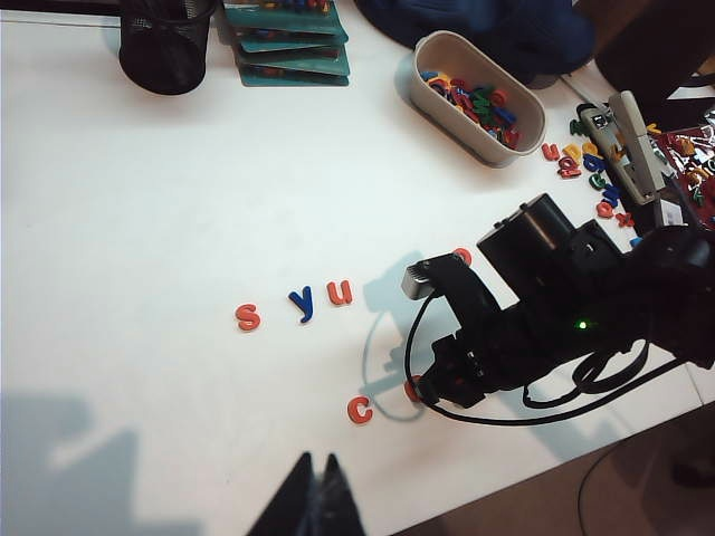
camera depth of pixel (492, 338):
39.4cm
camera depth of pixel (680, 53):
74.3cm
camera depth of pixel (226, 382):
44.1cm
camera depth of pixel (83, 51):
50.8cm
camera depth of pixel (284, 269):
49.8cm
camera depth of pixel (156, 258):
45.9cm
